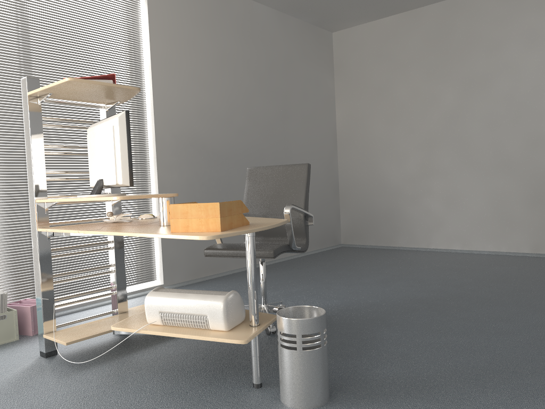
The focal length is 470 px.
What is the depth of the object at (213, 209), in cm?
204.1
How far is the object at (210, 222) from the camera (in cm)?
204.3
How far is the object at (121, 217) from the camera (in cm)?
289.4
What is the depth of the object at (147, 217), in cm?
305.6
